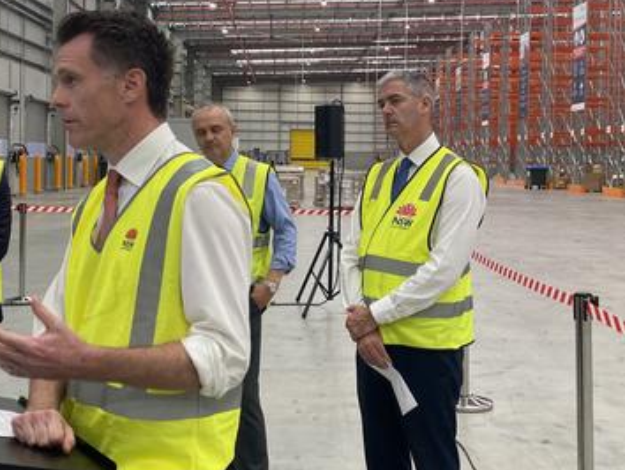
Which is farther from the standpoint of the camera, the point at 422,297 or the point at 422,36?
the point at 422,36

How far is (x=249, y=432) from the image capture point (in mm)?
3819

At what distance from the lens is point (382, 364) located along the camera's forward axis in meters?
2.99

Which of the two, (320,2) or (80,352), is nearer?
(80,352)

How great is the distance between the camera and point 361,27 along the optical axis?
46.2m

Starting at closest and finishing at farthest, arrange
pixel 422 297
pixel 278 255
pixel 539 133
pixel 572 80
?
pixel 422 297, pixel 278 255, pixel 572 80, pixel 539 133

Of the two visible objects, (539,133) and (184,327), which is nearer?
(184,327)

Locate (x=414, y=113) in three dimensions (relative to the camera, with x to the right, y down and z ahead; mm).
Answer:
(364, -435, 3134)

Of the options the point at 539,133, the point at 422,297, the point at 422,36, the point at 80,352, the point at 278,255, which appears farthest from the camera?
the point at 422,36

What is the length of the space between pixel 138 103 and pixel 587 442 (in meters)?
2.59

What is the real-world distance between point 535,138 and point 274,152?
19013 mm

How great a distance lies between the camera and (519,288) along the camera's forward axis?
1005 cm

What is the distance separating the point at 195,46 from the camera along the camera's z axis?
51.2 metres

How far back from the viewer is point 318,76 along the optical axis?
62.0m

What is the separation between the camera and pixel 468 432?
5.19m

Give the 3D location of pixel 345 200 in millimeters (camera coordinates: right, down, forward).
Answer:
(1011, -1084, 27295)

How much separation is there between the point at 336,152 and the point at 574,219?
38.4 ft

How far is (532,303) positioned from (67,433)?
8102mm

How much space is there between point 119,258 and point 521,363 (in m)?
5.50

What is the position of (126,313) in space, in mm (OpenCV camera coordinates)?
(-356, 150, 1669)

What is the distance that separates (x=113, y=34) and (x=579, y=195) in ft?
101

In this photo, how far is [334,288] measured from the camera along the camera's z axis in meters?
10.1

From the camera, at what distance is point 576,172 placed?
108ft
